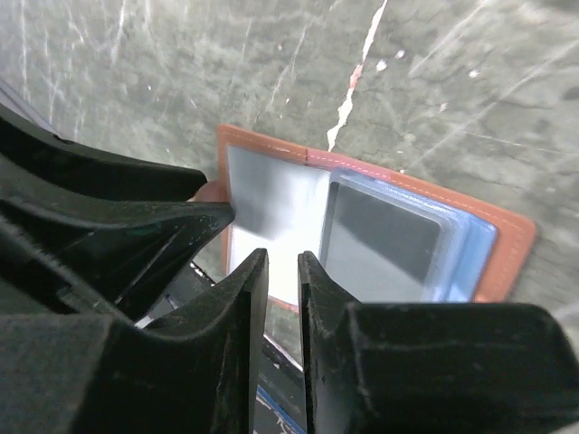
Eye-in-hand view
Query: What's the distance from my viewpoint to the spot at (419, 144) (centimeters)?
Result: 14.6 cm
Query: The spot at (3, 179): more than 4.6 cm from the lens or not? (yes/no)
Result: Yes
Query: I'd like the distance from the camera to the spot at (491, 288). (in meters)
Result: 0.145 m
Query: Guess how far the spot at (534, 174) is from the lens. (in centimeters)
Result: 12.4 cm
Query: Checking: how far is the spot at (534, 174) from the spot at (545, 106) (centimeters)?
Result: 2.3 cm
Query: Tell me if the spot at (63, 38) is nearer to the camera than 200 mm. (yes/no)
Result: No
